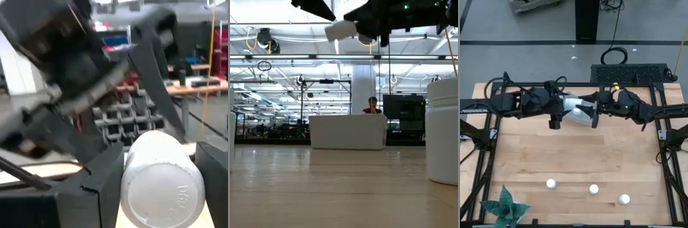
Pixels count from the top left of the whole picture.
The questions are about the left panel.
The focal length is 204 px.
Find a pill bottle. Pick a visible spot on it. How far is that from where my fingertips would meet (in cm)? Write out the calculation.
Where the fingertips would meet: pixel (158, 149), depth ≈ 10.9 cm
Pill bottle: pixel (158, 174), depth ≈ 8.4 cm
Ahead = object depth − fingertip depth = 8.4 − 10.9 = -2.5 cm
Right of the fingertips ≈ -0.2 cm
Down from the fingertips ≈ 0.6 cm
Total distance = √(ahead² + right² + down²) = √((-2.5)² + (-0.2)² + 0.6²) = 2.6 cm
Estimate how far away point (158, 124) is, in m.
2.322
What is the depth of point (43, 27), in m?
0.137
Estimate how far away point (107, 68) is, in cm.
18.1
